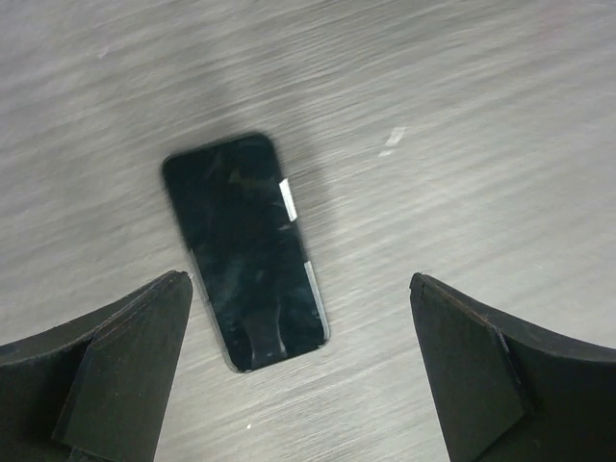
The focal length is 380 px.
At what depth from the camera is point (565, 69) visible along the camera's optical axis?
0.25 m

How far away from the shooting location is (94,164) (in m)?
0.22

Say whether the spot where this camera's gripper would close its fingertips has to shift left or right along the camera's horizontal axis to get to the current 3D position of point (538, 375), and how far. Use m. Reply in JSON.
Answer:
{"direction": "right", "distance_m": 0.046}

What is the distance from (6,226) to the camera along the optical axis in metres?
0.22

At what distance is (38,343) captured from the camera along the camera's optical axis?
0.256ft

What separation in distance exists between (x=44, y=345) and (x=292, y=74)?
0.19 meters

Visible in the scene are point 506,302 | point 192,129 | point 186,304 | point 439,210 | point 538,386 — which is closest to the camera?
point 538,386

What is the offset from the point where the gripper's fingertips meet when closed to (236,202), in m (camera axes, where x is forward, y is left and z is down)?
(0.081, 0.041, -0.037)

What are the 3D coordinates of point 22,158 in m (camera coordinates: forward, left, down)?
(0.212, 0.163, -0.042)

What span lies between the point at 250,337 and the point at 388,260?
10.5 centimetres

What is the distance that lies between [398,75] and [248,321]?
7.17 inches

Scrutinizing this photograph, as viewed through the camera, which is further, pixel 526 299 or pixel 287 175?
pixel 526 299

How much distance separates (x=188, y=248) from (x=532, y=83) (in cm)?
24.7

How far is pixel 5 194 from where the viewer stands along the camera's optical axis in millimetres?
215

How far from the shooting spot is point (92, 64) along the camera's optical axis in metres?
0.21

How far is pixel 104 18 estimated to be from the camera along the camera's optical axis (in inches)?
8.04

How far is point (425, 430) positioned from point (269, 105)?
0.27m

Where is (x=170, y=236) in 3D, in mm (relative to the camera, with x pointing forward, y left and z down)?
(233, 85, 2)

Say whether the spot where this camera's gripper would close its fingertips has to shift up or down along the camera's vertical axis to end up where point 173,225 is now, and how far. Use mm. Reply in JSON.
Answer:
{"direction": "up", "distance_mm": 23}

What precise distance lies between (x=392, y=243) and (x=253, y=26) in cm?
15.8

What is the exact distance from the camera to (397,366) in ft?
0.90

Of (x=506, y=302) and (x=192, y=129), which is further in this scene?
(x=506, y=302)

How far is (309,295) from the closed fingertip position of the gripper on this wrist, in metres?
0.10

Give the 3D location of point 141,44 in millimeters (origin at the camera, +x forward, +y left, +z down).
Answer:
(209, 94, -105)

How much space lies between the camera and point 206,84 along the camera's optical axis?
0.716 feet

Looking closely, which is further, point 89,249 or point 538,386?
point 89,249

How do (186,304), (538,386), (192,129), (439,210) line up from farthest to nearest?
(439,210) > (192,129) > (186,304) > (538,386)
